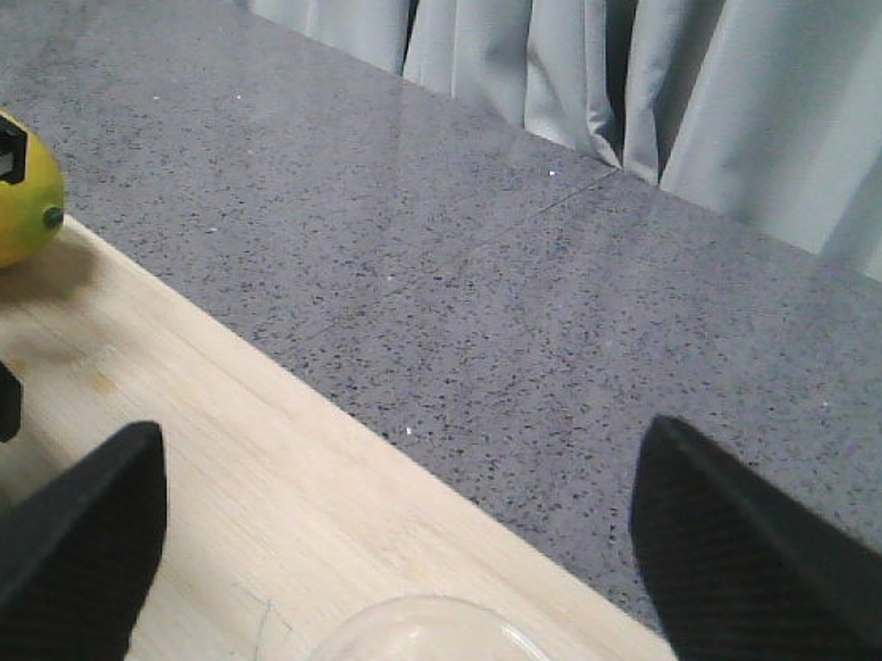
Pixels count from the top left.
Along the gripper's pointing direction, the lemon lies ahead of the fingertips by 0.165 m.
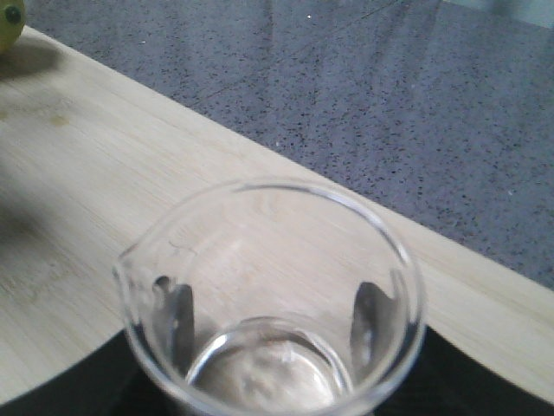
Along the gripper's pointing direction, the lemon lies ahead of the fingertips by 0.143 m.
